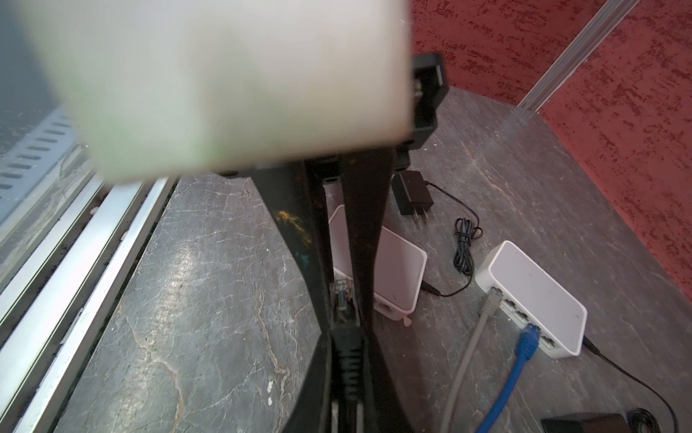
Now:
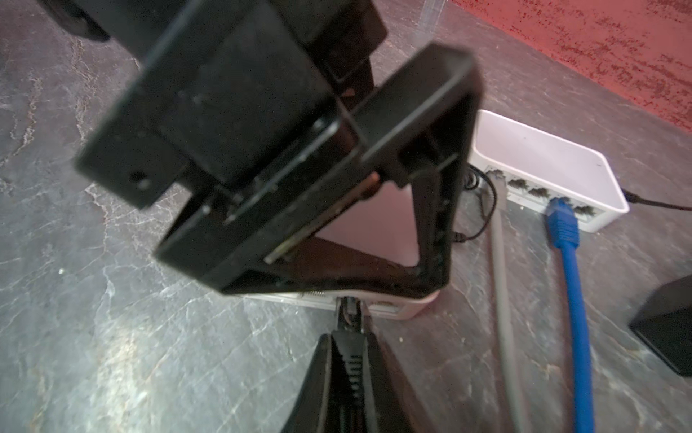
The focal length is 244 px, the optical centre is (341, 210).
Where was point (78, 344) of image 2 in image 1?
[271, 286]
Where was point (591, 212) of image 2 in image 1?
[553, 344]
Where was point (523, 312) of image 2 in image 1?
[476, 378]
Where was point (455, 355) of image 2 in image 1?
[428, 377]
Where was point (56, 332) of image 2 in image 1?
[264, 277]
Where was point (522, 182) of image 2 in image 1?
[513, 304]
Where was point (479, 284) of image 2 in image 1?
[457, 350]
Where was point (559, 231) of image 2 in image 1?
[522, 344]
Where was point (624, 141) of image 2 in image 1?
[630, 306]
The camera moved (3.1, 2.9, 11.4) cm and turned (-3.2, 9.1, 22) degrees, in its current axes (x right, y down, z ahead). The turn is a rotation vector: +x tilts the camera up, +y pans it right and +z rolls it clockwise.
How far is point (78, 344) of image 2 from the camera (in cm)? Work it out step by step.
In image 1: (271, 286)
Lens distortion: small, but non-square pixels can throw off triangulation
Depth by eye ~ 9.1 cm
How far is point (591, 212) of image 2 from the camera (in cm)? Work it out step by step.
In image 1: (553, 344)
Lens distortion: small, but non-square pixels can throw off triangulation
Depth by eye ~ 16.0 cm
